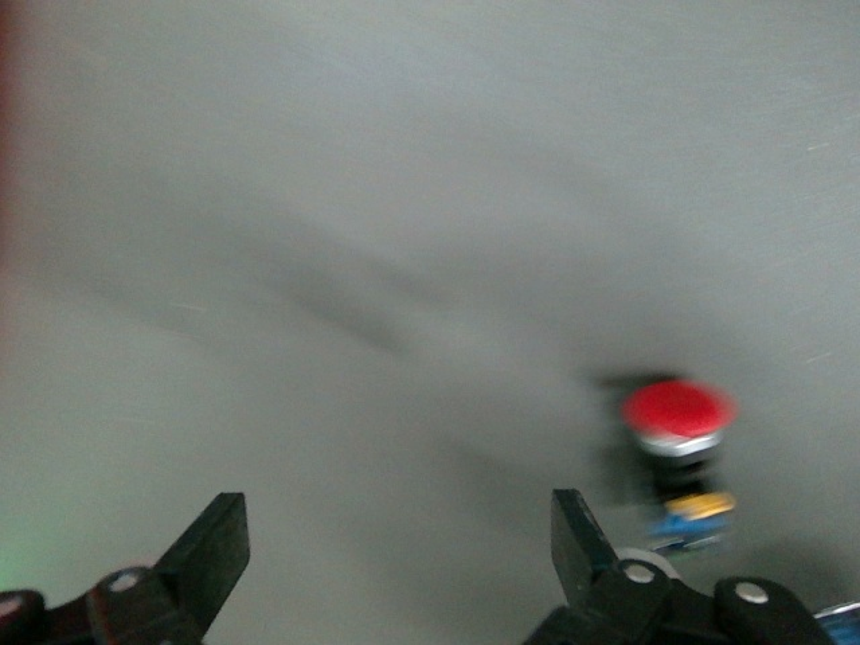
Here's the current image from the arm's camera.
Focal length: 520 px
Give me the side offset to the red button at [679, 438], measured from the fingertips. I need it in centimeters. right 11.2 cm
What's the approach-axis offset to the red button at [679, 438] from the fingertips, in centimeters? around 5.3 cm
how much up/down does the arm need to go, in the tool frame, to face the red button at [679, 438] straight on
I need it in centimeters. up 1.2 cm
